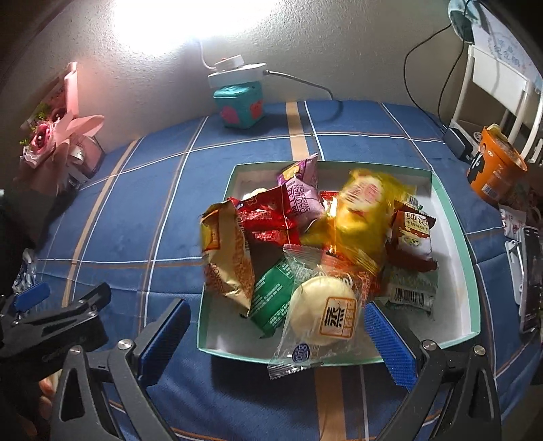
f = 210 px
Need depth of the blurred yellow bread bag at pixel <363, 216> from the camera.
15.4 cm

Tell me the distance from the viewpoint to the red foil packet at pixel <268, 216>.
19.8 cm

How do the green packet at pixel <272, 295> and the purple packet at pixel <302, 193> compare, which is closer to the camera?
The green packet

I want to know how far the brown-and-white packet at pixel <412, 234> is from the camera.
16.6 cm

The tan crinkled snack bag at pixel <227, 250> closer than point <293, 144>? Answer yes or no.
Yes

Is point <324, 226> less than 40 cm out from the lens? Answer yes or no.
Yes

